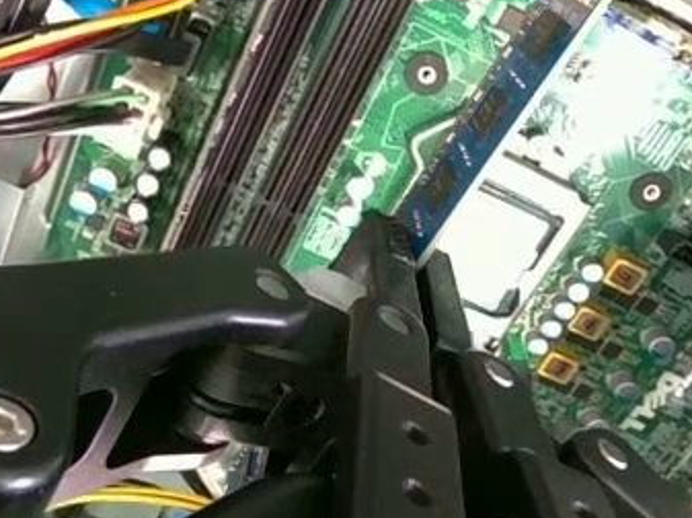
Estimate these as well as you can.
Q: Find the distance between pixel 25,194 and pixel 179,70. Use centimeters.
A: Close to 6.7 cm.
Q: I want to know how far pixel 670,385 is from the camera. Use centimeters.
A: Looks like 27.1 cm.
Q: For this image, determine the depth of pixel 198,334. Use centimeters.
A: Around 10.3 cm.
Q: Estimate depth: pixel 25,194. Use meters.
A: Approximately 0.251 m.
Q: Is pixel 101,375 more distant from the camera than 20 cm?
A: no
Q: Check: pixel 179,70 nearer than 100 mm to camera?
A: no
